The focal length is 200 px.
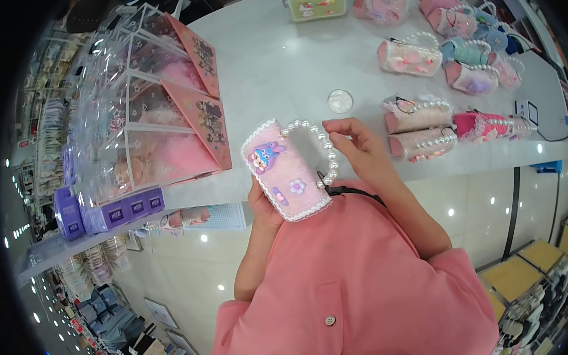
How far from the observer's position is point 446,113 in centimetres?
30.4

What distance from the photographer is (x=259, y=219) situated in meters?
0.373

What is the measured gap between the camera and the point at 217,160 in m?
0.460

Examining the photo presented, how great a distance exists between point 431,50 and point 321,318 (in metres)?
0.549

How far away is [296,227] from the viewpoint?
335 mm

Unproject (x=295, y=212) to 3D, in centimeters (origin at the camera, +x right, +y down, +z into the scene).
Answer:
(1.6, 5.2, 29.1)

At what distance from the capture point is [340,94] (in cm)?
44.8

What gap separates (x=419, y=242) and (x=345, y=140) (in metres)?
0.221

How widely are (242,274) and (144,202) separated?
397mm

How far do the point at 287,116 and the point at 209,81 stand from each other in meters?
0.241

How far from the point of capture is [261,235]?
1.242 feet

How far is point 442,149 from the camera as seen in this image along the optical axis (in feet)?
1.064

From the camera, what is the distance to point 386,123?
1.390 ft

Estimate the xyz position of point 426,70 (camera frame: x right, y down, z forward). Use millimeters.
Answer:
(342, -277, 338)

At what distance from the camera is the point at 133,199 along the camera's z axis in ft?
1.525

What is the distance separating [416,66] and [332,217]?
1.363ft

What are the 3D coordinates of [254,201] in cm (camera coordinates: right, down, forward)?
(-5.4, 4.3, 35.2)

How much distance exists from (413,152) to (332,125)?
0.189 m
